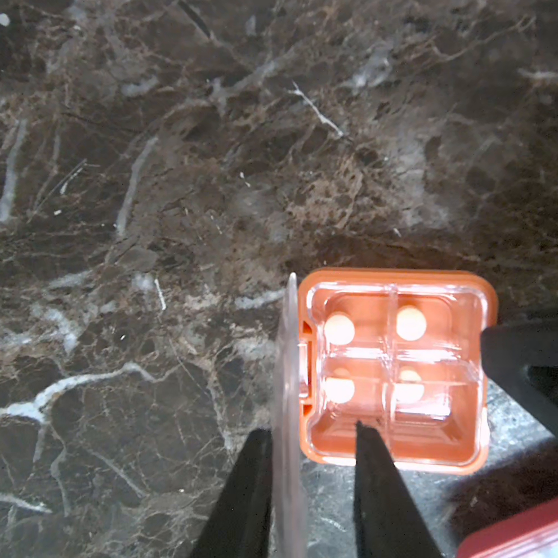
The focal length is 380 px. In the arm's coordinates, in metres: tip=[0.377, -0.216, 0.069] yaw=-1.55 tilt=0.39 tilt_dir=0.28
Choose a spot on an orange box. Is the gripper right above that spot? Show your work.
Orange box: at (390, 369)
Spot straight below the gripper: (324, 372)
Gap right in the picture ≈ 0.024 m
Gap up in the picture ≈ 0.002 m
Picture right, in the arm's axes = (cos(yaw), sin(yaw)) = (cos(-1.55), sin(-1.55)) = (0.021, -1.000)
Picture up, in the arm's axes = (-sin(yaw), cos(yaw)) = (1.000, 0.021)
Move = gap right × picture right + gap up × picture up = 0.024 × (0.021, -1.000) + 0.002 × (1.000, 0.021) = (0.003, -0.024) m
Target = tip + move = (0.377, -0.216) + (0.003, -0.024) = (0.380, -0.240) m
Length of the move = √(0.003² + (-0.024)²) = 0.024 m
Lined up (within 0.02 m)? 0.024 ≥ 0.02, so no
